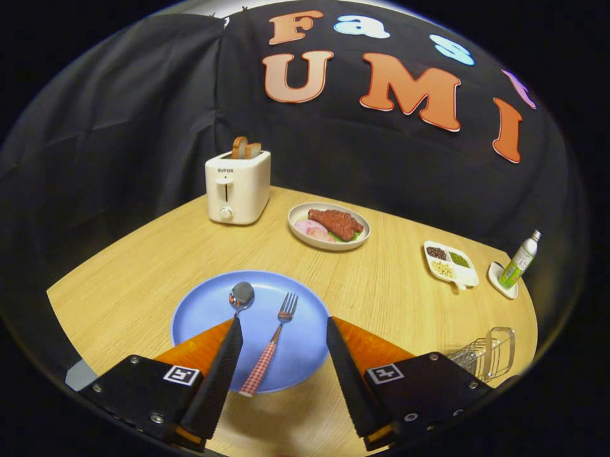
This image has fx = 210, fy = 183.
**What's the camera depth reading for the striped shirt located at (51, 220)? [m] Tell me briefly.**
I don't see a striped shirt.

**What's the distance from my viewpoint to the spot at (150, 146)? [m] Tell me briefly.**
0.63 m, roughly.

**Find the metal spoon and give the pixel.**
(241, 295)

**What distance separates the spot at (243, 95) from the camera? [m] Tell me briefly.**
The depth is 0.70 m.

